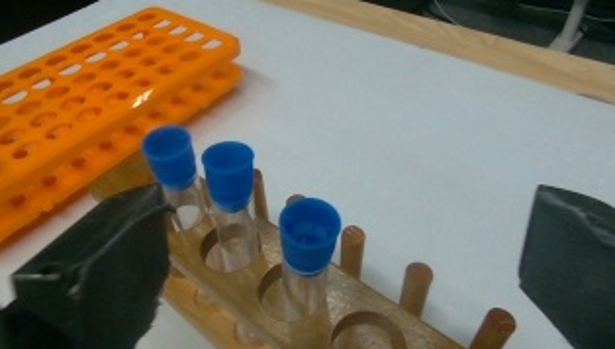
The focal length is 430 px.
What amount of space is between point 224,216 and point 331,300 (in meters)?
0.045

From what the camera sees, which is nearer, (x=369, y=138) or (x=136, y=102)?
(x=136, y=102)

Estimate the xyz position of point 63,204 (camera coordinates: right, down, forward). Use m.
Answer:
(-0.171, 0.021, 0.294)

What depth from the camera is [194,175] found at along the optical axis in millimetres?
149

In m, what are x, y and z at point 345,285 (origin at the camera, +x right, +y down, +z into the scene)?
(0.013, 0.037, 0.143)

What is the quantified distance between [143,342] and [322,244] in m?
0.161

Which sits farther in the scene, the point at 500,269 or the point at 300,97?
the point at 300,97

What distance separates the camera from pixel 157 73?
0.318 metres

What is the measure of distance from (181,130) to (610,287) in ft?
0.402

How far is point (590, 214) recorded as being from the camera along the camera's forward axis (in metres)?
0.072

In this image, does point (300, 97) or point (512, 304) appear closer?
point (512, 304)

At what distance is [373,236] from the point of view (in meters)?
0.261

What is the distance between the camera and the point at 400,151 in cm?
31.3

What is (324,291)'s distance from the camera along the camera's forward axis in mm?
133

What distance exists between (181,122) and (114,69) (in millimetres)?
64

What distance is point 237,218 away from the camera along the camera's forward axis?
143mm

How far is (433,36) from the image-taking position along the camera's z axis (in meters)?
0.468

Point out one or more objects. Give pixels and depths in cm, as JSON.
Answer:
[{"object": "tube", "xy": [308, 244], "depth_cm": 11.0}, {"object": "wooden rack", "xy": [371, 348], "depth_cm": 13.3}]
